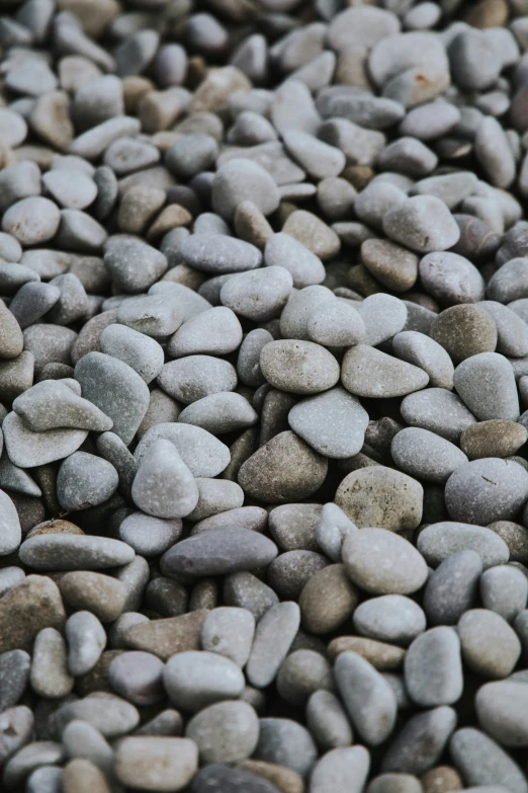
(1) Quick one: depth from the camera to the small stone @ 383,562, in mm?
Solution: The depth is 456 millimeters.
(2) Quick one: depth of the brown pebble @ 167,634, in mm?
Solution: The depth is 453 millimeters.
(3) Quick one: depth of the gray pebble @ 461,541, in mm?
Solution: The depth is 476 millimeters.
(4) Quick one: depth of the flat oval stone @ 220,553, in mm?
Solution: The depth is 467 millimeters.
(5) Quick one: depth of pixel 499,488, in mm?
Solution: The depth is 491 millimeters.
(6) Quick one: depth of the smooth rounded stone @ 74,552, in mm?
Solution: The depth is 468 millimeters.
